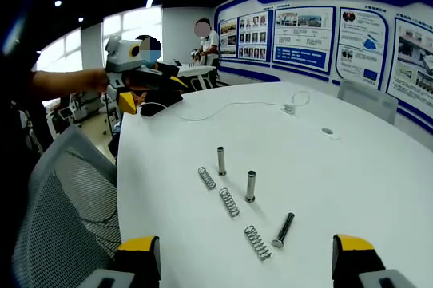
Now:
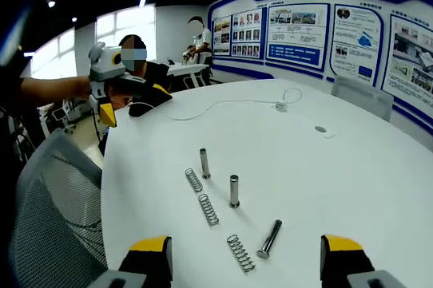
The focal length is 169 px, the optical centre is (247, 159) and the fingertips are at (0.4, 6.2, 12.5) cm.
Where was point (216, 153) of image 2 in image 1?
[230, 152]
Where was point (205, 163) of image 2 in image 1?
[222, 161]
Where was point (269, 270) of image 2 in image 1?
[283, 258]
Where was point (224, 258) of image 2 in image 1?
[241, 248]
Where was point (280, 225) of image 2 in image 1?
[292, 218]
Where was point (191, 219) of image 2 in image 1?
[206, 214]
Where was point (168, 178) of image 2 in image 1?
[181, 176]
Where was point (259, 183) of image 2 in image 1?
[272, 180]
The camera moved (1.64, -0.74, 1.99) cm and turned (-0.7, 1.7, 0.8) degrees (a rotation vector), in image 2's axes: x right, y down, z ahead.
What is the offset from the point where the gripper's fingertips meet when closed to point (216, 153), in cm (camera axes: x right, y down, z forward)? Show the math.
Match in image 1: (230, 152)
Lens distortion: small
Without the rotation = (230, 152) rotated by (0.7, -1.7, -0.8) degrees = (225, 150)
Disparity in x = 225 - 216 = 9 px, too small to triangulate
Depth by eye ≈ 36.1 cm
Right of the camera = (x - centre x) · depth / focal length = (216 - 247) · 36.1 / 169 = -6.6 cm
Down from the camera = (y - centre y) · depth / focal length = (153 - 159) · 36.1 / 169 = -1.3 cm
From the fingertips = (right, down, depth) - fingertips = (-6.6, -1.3, 36.1) - (0.4, 6.2, 12.5) = (-7.0, -7.5, 23.6) cm
Between the fingers? no
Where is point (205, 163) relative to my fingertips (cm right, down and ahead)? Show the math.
Match in image 1: (222, 161)
Lens distortion: small
Without the rotation = (222, 161) rotated by (0.7, -1.7, -0.8) degrees = (217, 159)
Disparity in x = 217 - 205 = 12 px
Pixels from centre = 217 - 247 = -30 px
Depth = (focal length · move right - pixels from centre · move ahead) / disparity = (169 · 1.64 - (-30) · 1.99) / 12 = (277.16 - (-59.7)) / 12 = 336.86 / 12 = 28.1 cm
Right of the camera ≈ -7.1 cm
Down from the camera ≈ 0.8 cm
From the fingertips = (right, down, depth) - fingertips = (-7.1, 0.8, 28.1) - (0.4, 6.2, 12.5) = (-7.5, -5.4, 15.6) cm
Between the fingers? no
